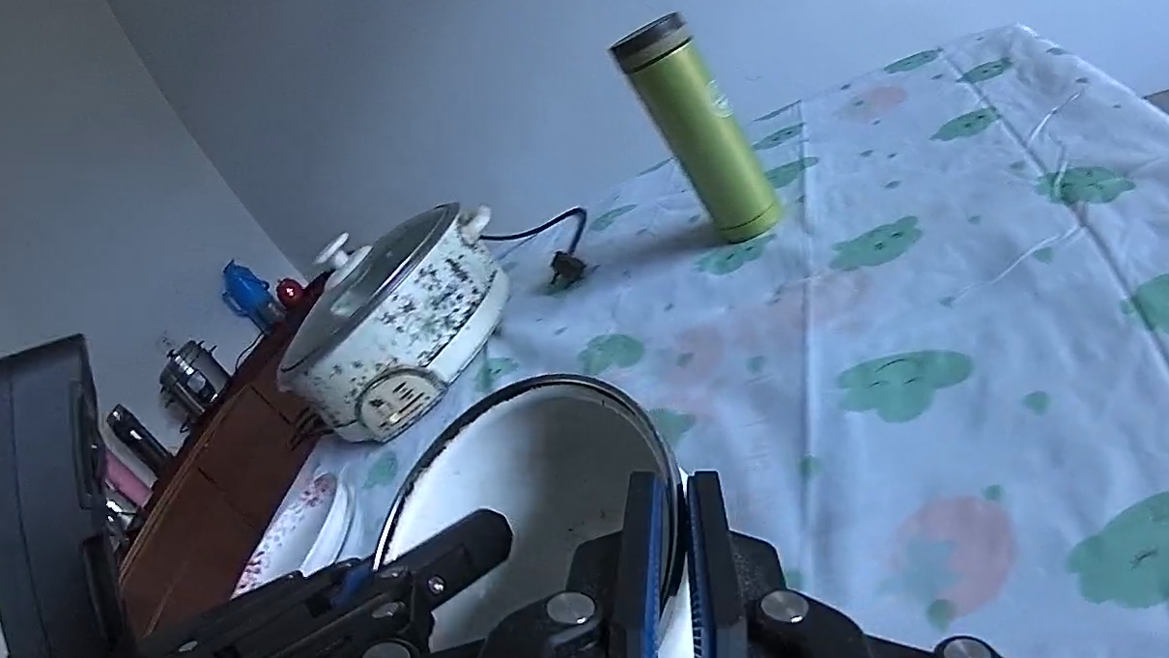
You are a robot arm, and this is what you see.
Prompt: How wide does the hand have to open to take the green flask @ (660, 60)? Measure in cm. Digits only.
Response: 5.5

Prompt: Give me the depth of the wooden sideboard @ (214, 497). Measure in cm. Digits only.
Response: 158.2

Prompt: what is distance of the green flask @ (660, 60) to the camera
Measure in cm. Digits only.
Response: 39.9

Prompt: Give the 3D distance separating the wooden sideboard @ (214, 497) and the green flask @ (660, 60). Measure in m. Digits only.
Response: 2.103

